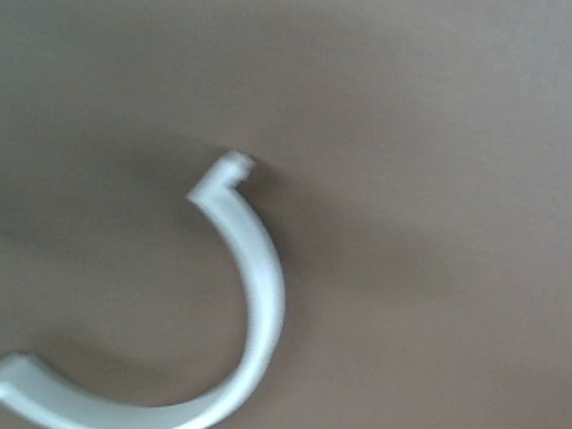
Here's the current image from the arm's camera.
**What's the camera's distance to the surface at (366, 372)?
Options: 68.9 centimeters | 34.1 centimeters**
34.1 centimeters

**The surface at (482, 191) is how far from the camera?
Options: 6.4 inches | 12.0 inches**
12.0 inches

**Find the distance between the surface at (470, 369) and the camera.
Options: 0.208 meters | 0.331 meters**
0.331 meters

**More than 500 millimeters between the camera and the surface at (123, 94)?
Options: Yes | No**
No

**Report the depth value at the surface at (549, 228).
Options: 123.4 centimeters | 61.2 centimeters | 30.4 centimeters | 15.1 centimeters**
30.4 centimeters

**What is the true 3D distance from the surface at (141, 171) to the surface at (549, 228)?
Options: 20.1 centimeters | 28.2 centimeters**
20.1 centimeters

